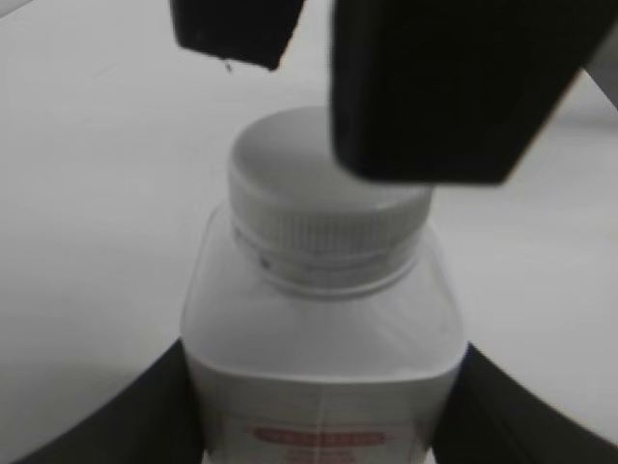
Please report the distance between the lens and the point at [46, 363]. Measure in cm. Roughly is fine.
20 cm
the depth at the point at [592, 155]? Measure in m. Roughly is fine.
0.37 m
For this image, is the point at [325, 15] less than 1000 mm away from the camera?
yes
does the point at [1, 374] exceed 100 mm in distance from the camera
yes
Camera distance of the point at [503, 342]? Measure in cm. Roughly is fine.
23 cm
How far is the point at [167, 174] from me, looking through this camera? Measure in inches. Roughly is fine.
12 in
